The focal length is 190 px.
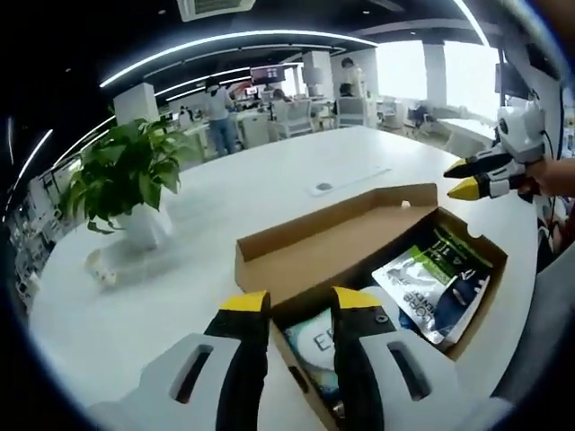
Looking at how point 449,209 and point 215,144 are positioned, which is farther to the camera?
point 215,144

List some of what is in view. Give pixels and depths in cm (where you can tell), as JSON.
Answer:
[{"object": "open cardboard shoe box", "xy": [296, 260], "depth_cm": 25.3}, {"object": "socket panel", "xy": [346, 182], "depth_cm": 51.8}, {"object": "round white table", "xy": [252, 184], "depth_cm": 57.9}, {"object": "white-blue packet", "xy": [314, 346], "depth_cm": 14.6}, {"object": "potted plant", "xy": [126, 175]}, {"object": "green-and-white pouch", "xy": [429, 280], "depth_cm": 17.0}]

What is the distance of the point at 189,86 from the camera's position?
4623mm

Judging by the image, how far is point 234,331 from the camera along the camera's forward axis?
6.6 centimetres

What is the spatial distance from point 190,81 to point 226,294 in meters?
6.75

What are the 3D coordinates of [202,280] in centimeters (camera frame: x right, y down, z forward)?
(-16.6, 12.8, 29.5)

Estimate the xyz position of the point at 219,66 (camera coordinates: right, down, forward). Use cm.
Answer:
(-248.2, -464.6, 460.1)

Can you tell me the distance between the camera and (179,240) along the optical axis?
0.39 meters

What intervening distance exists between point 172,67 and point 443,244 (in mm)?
5950

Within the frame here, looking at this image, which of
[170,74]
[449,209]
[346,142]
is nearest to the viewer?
[449,209]

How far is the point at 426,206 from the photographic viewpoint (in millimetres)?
262

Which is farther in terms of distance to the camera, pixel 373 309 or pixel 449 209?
pixel 449 209

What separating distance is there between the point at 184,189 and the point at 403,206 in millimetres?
707

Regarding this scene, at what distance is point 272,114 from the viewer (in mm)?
2898

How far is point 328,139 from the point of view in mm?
911

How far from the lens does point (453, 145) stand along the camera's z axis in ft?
5.26

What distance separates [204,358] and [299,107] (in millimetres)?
3132

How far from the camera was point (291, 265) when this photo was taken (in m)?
0.24
